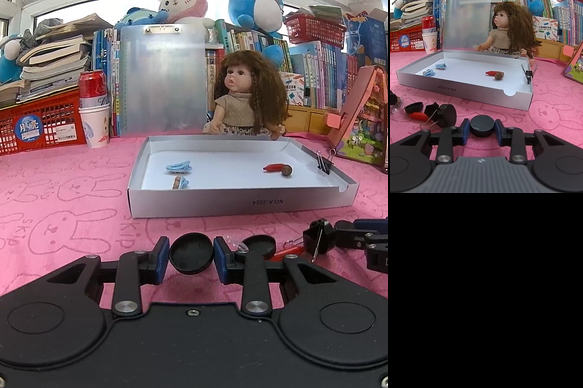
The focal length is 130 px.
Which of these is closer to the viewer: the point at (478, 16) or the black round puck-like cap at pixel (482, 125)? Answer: black round puck-like cap at pixel (482, 125)
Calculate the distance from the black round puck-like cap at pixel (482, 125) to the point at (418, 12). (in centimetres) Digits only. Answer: 66.4
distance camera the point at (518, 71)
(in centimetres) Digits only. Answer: 35.3
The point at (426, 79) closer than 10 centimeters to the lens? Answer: no
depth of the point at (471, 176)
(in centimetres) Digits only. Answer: 4.6
